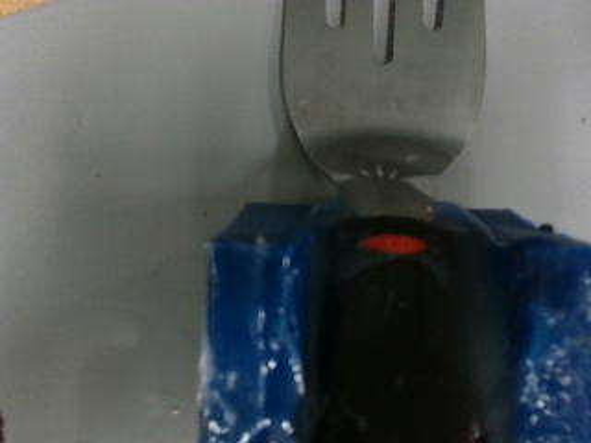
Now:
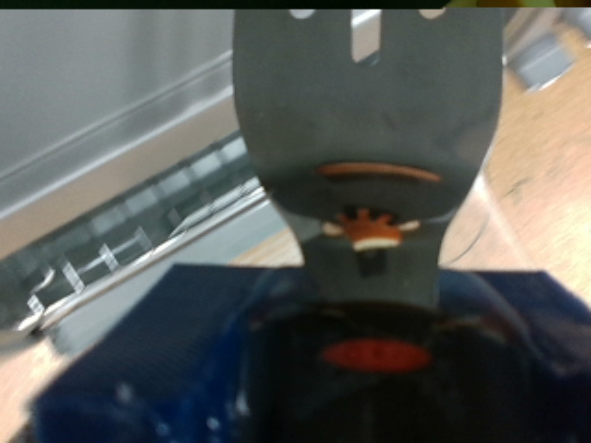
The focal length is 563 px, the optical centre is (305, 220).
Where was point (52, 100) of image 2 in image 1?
out of view
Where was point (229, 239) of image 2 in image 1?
out of view
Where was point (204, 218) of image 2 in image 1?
out of view
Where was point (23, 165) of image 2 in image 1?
out of view
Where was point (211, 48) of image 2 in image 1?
out of view
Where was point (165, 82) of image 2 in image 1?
out of view
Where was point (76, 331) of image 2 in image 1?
out of view
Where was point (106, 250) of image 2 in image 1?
out of view
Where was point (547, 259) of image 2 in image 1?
out of view
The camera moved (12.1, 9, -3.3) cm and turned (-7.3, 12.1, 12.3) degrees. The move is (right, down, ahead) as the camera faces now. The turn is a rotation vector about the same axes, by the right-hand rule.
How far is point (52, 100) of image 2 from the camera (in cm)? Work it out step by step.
Match in image 1: out of view, so can't triangulate
Depth by eye ≈ 16.0 cm
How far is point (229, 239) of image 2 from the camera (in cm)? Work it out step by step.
Match in image 1: out of view, so can't triangulate
Depth by eye ≈ 34.1 cm
